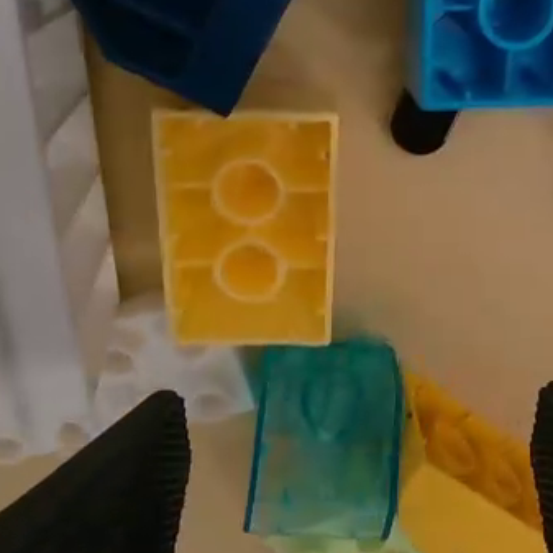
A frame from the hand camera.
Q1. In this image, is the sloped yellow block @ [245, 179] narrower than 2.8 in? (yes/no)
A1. yes

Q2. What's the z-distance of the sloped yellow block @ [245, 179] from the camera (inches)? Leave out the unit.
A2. 4.7

